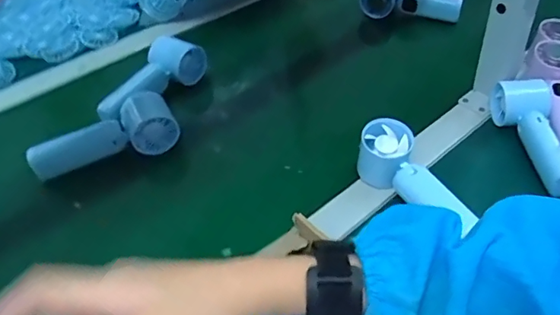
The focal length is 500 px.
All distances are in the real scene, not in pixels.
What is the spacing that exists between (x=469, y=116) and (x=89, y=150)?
455 millimetres

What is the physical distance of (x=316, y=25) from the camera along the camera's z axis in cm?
113.8

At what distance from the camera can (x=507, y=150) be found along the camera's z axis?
22.32 inches

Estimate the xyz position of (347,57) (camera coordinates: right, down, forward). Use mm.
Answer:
(129, -187, 923)

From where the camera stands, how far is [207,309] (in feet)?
1.008

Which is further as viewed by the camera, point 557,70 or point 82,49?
point 82,49

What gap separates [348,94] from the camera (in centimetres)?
97.7

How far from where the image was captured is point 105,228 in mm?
660

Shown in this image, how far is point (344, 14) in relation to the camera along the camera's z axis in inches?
44.38

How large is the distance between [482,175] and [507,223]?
0.290 metres

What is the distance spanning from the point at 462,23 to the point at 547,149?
12.95 inches

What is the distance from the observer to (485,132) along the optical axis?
600mm

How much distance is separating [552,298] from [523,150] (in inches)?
11.80

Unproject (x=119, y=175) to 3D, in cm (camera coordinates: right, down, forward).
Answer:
(-19.3, 2.1, 65.0)

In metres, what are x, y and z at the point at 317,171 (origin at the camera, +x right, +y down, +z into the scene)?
(0.084, 0.029, 1.052)

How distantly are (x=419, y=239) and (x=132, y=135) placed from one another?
38.9cm

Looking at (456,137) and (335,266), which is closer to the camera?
(335,266)

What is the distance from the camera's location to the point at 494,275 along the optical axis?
0.298 metres

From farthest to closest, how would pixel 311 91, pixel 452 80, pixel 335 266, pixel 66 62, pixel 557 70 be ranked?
pixel 311 91
pixel 452 80
pixel 66 62
pixel 557 70
pixel 335 266

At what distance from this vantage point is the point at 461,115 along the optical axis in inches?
24.37

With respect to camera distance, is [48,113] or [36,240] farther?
[48,113]

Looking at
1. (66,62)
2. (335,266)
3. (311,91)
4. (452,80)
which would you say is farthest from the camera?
(311,91)
